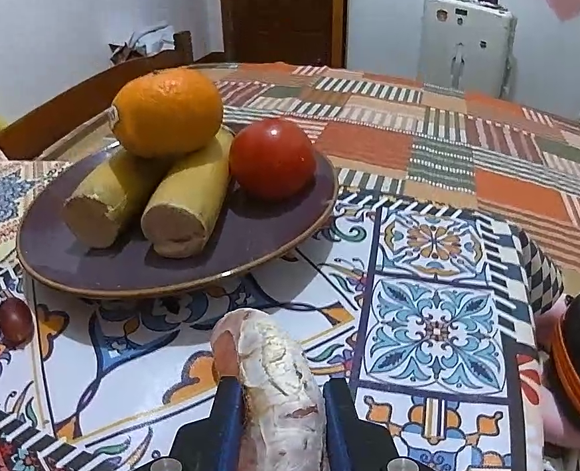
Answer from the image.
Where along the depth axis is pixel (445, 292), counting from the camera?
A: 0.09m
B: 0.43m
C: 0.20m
C
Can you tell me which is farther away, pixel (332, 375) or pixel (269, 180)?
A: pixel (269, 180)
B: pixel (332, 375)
A
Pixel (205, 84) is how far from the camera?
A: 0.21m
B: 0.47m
A
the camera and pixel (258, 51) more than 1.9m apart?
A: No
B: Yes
B
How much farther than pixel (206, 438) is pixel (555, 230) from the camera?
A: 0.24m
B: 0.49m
B
